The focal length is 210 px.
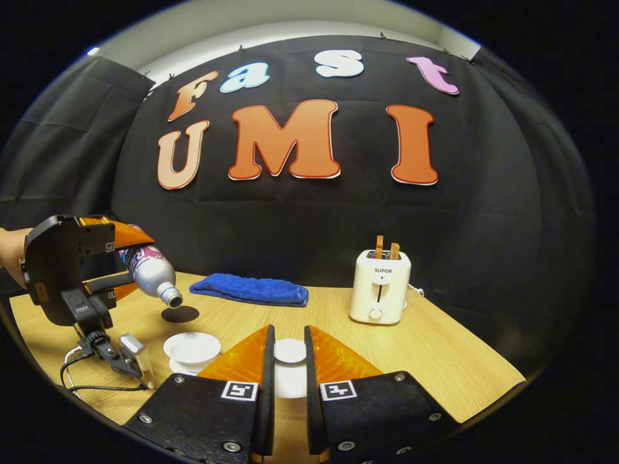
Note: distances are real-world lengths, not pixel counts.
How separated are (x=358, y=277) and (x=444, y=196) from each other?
38.2 cm

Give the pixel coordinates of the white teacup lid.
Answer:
[290, 380]

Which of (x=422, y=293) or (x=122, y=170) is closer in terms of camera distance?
(x=422, y=293)

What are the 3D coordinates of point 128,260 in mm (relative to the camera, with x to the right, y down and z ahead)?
(-255, 45, 205)

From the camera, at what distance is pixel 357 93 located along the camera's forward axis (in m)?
0.52

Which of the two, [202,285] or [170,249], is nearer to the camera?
[202,285]

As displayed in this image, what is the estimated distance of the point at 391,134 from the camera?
1.674 feet

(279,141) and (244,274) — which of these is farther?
(244,274)

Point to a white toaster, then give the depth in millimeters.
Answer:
(380, 287), 378 millimeters

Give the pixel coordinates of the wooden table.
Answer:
(452,361)

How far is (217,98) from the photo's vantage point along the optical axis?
63.8 cm

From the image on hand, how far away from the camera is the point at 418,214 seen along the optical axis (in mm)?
538

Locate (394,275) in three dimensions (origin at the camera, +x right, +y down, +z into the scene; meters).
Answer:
(0.167, 0.094, 0.369)

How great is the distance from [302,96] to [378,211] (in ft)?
1.67

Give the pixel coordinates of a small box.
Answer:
[133, 356]

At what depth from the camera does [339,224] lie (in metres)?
0.60

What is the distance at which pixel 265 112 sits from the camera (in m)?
0.59

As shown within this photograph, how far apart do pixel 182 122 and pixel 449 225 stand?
44.69 inches

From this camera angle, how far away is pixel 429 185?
0.51m

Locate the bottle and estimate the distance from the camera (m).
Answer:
[153,272], 0.200 m

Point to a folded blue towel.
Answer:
[250, 290]

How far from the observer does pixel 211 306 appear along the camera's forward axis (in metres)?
0.47

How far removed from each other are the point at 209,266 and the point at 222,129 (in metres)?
0.59
